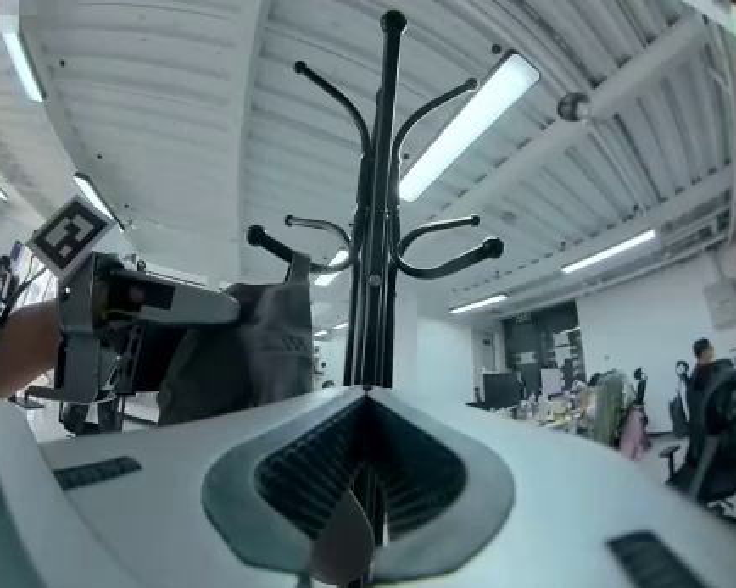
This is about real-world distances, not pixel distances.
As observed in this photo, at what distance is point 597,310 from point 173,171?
604.0cm

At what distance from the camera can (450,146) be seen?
4.304 ft

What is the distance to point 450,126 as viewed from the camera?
1179 millimetres

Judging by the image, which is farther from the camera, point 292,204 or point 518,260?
point 518,260

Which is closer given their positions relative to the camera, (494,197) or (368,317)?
(368,317)

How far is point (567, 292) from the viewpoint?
3611 millimetres

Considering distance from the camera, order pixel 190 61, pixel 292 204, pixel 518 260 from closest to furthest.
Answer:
pixel 190 61 → pixel 292 204 → pixel 518 260

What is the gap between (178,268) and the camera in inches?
162.19

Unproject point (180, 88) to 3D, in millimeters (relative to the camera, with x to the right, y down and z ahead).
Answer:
(-1336, -1418, 1218)

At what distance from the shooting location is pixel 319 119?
1582 millimetres

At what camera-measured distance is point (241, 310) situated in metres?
0.190

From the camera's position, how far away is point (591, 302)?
137.94 inches

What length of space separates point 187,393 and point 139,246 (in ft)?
16.231

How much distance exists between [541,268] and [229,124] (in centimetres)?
400.4

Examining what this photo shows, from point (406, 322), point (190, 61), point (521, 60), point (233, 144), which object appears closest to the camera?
point (521, 60)

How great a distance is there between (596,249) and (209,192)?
456.0 cm

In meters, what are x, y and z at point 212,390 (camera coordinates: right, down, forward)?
(-0.108, 0.070, 0.160)

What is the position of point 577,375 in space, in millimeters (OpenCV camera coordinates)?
(3457, 1425, 3522)

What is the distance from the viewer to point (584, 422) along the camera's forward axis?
7.047ft

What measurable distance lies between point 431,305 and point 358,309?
4404 mm

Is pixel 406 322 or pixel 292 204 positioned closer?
pixel 292 204

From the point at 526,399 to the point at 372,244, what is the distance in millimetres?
3197

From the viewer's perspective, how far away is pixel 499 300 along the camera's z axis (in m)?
4.018
